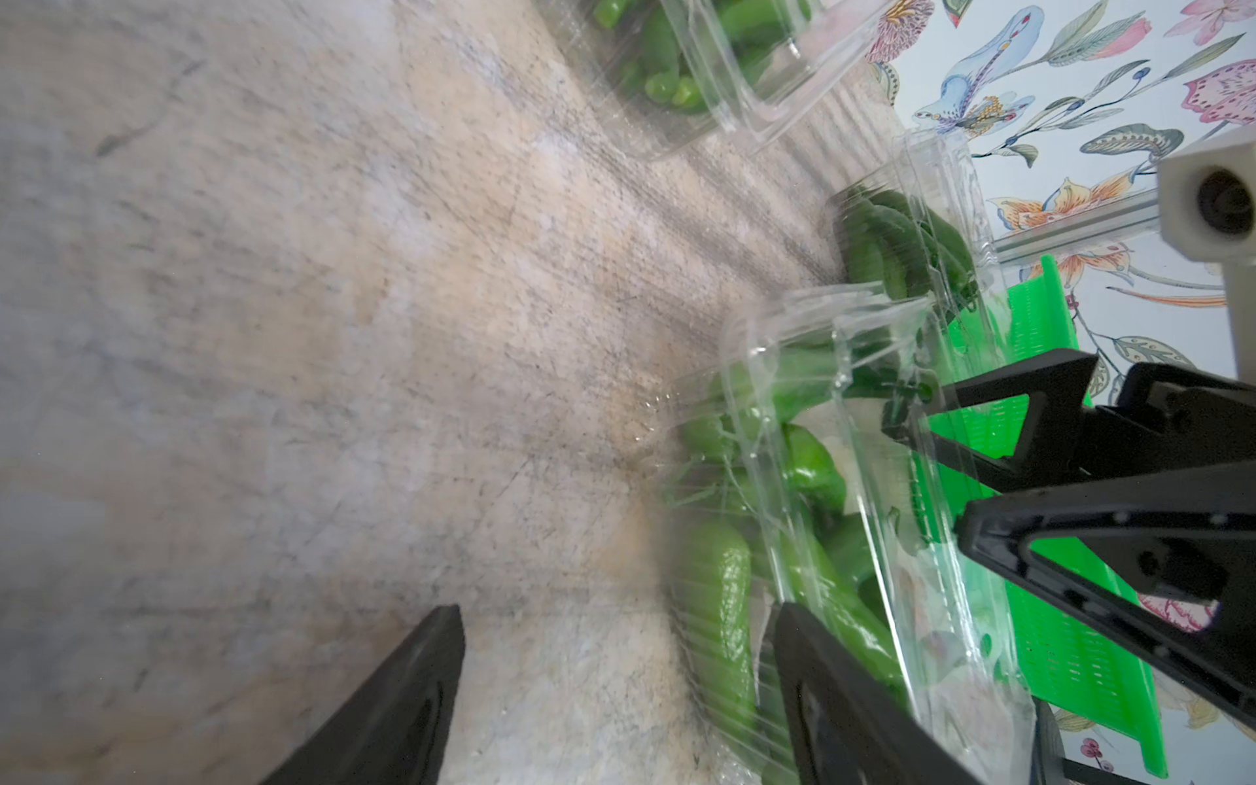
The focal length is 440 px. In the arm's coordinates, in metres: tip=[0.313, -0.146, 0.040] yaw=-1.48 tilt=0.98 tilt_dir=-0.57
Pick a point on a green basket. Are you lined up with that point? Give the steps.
Green basket: at (1083, 674)
Going straight down, the gripper lands at: (539, 606)
Offset right in the picture ≈ 0.375 m
Offset up in the picture ≈ -0.081 m
Picture right, in the arm's axes = (cos(yaw), sin(yaw)) = (cos(-1.48), sin(-1.48)) = (0.091, -0.996)
Picture up, in the arm's axes = (-sin(yaw), cos(yaw)) = (0.996, 0.091)
Move = offset right · picture right + offset up · picture up = 0.375 · (0.091, -0.996) + (-0.081) · (0.996, 0.091) = (-0.047, -0.381) m
Goal = tip + move = (0.313, -0.146) + (-0.047, -0.381) = (0.266, -0.527) m
Length of the move = √((-0.047)² + (-0.381)²) = 0.384 m
Lined up (within 0.02 m)? 0.384 ≥ 0.02, so no
